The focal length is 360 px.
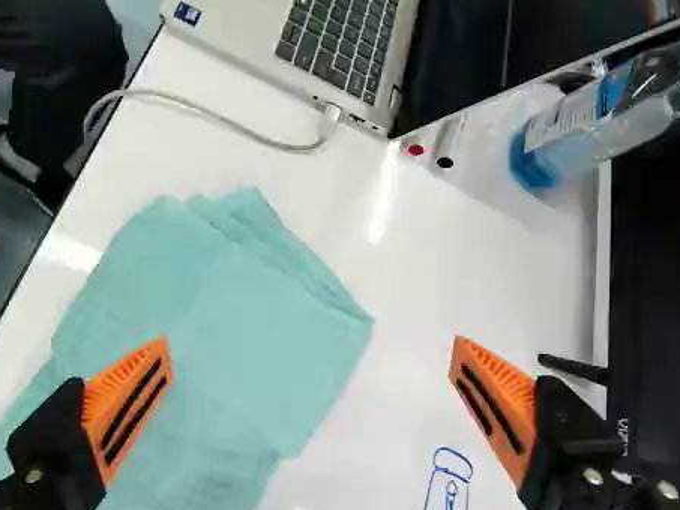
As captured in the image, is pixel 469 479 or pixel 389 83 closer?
pixel 469 479

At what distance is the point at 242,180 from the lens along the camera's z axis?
287 millimetres

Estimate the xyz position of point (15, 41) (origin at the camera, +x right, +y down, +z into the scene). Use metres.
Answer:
(-0.397, -0.263, 0.404)

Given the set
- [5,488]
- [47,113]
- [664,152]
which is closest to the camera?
[5,488]

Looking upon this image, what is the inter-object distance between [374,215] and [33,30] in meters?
0.469

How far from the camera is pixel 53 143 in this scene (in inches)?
22.96

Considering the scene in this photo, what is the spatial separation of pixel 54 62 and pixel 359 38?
0.388 meters

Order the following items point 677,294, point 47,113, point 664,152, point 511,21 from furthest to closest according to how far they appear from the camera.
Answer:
point 47,113 > point 664,152 > point 677,294 > point 511,21

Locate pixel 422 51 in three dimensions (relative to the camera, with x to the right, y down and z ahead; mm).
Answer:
(82, -207, 381)

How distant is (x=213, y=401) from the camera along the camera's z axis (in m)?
0.214

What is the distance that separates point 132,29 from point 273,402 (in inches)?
50.52

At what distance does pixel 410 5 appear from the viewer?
410 mm

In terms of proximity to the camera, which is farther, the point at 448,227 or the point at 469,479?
the point at 448,227

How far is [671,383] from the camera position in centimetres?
32.0

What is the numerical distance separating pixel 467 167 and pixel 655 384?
260 millimetres

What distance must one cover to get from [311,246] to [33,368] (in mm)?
206

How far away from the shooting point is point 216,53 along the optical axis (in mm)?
299

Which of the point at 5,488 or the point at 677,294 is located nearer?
the point at 5,488

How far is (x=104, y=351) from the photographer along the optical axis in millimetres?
196

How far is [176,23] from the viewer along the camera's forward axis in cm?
28.1

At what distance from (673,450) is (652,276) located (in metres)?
0.152

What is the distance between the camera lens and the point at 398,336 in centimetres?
32.0

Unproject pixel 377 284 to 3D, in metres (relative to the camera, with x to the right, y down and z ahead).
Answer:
(0.032, 0.026, 0.323)
